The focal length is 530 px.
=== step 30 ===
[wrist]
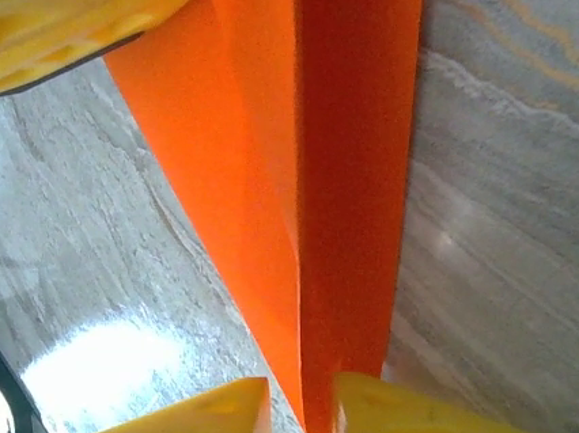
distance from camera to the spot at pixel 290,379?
About 115 mm.
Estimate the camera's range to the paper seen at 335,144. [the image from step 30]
About 80 mm.
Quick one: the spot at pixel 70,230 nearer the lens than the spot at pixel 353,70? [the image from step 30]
No.
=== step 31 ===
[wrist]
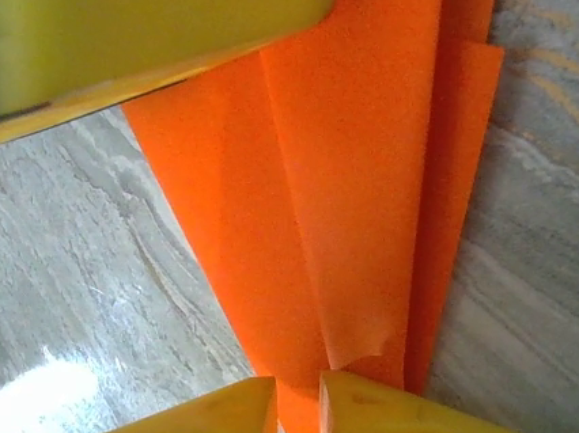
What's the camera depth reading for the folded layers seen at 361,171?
About 78 mm.
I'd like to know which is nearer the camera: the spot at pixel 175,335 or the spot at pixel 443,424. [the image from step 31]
The spot at pixel 443,424.
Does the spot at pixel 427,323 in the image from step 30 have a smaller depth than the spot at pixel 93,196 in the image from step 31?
Yes.
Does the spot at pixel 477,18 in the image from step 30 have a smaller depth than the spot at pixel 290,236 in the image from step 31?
Yes.
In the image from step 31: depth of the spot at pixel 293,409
About 103 mm.
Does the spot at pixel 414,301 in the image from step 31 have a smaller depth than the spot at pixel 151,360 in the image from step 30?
Yes.
